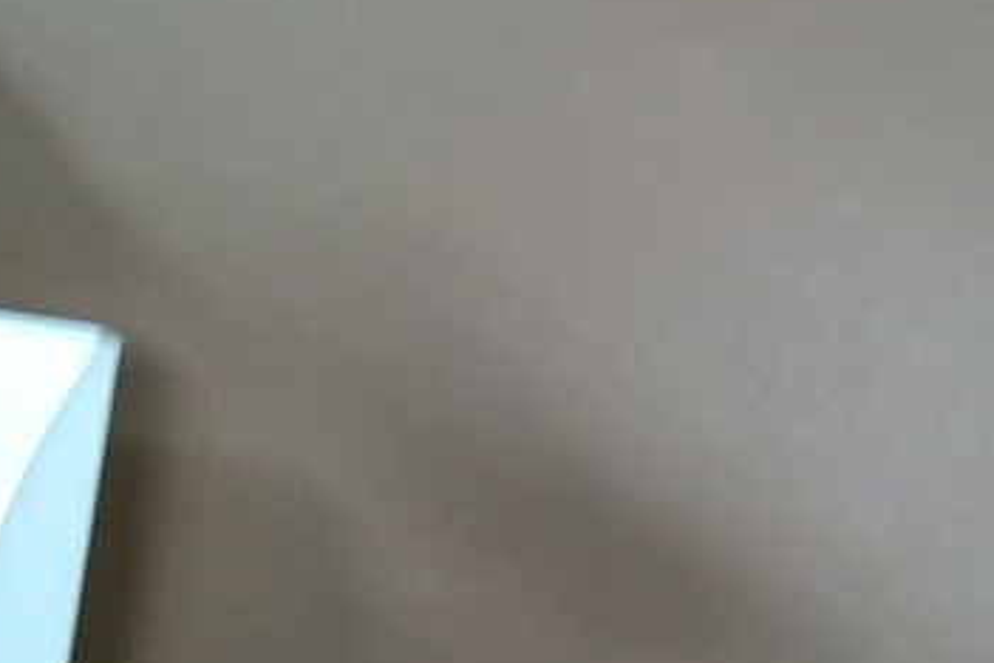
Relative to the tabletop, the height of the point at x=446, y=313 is 0 millimeters.
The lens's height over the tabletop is 432 millimeters.
